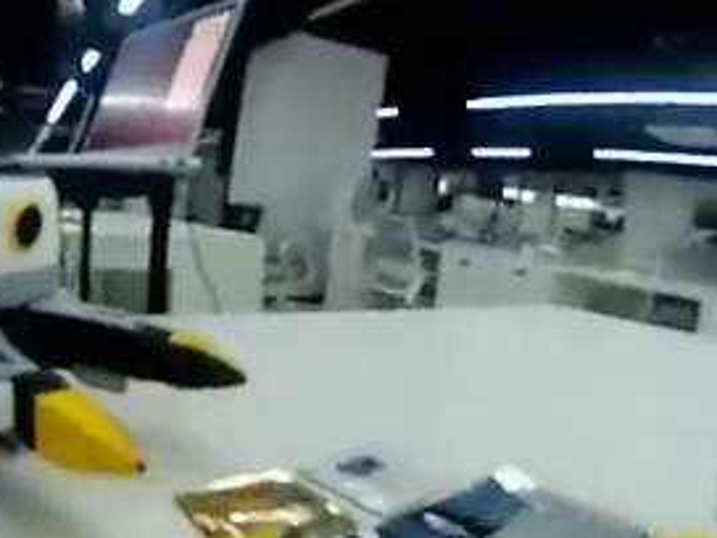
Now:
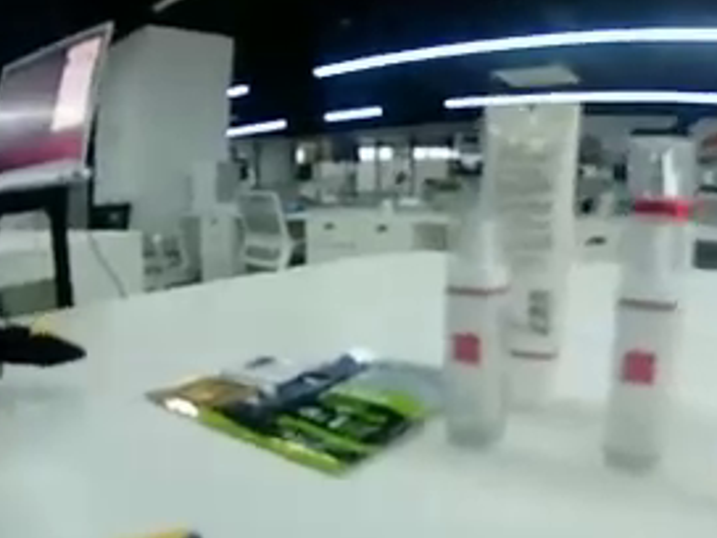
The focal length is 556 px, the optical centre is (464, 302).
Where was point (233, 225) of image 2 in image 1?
[365, 245]
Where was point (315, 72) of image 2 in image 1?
[467, 104]
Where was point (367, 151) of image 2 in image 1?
[511, 191]
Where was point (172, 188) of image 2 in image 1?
[307, 198]
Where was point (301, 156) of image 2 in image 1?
[444, 187]
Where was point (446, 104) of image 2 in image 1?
[595, 153]
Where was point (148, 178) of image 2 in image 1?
[285, 184]
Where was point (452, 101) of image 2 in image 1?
[601, 151]
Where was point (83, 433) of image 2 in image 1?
[71, 537]
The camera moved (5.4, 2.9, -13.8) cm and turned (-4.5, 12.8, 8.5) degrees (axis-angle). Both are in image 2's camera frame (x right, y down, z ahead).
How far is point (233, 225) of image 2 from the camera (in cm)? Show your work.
Same point in image 1: (365, 245)
Lens distortion: too large to triangulate
Estimated depth ≈ 360.2 cm
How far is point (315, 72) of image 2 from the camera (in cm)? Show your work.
Same point in image 1: (467, 104)
Lens distortion: too large to triangulate
Estimated depth ≈ 512.1 cm
